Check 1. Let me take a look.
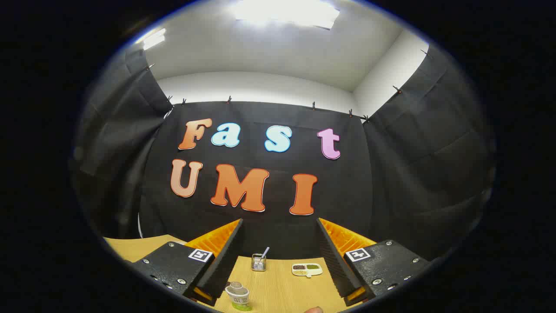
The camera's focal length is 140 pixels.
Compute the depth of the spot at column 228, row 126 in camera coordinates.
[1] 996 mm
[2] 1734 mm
1
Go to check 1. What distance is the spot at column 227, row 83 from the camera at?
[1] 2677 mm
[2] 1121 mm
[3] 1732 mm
3
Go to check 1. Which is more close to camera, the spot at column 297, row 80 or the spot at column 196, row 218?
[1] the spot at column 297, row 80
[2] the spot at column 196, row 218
2
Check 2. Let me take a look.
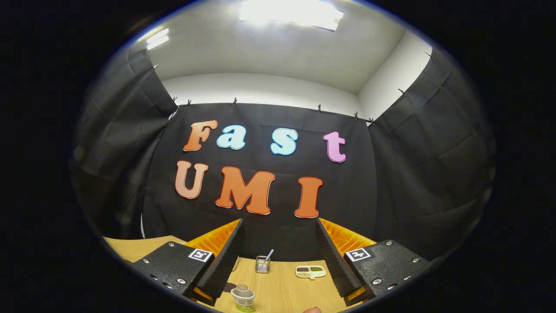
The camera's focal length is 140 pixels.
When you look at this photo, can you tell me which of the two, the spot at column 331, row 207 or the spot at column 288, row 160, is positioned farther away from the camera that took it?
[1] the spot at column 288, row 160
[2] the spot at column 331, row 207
1
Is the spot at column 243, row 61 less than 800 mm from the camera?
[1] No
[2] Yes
1
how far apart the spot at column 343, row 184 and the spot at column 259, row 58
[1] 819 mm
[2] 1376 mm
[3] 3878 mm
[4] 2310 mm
4
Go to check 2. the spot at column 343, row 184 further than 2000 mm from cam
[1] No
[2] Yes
1
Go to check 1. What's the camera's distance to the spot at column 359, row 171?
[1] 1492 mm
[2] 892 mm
2
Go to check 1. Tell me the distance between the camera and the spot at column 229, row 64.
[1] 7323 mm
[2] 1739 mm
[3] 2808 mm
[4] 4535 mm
2
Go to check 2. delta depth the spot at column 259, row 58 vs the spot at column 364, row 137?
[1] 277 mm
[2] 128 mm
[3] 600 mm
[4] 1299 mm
3
